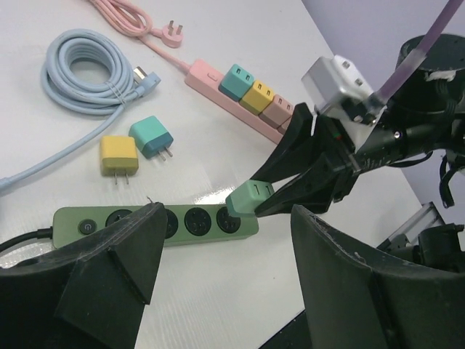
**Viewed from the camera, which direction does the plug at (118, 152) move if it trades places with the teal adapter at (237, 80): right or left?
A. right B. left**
A. right

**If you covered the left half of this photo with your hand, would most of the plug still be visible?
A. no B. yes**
A. no

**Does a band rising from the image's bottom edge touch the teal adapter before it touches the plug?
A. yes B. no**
B. no

